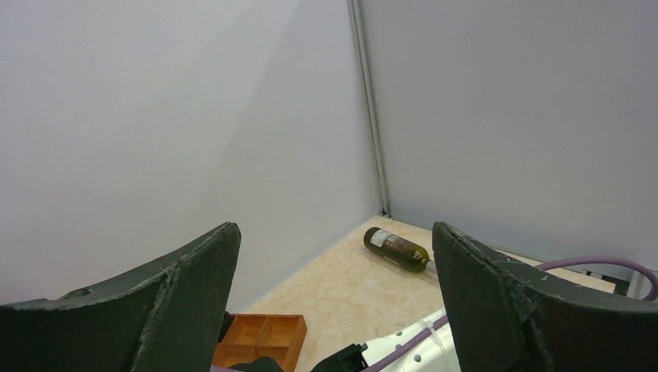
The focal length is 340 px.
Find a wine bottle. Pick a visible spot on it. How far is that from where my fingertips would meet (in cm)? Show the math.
Where the fingertips would meet: pixel (334, 229), depth ≈ 14.9 cm
Wine bottle: pixel (389, 246), depth ≈ 94.6 cm
Forward = object depth − fingertip depth = 94.6 − 14.9 = 79.7 cm
Right of the fingertips ≈ 15.6 cm
Down from the fingertips ≈ 15.0 cm
Straight-line distance = √(forward² + right² + down²) = √(79.7² + 15.6² + 15.0²) = 82.6 cm
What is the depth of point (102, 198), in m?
0.658
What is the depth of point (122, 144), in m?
0.666
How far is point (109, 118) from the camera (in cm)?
64.3
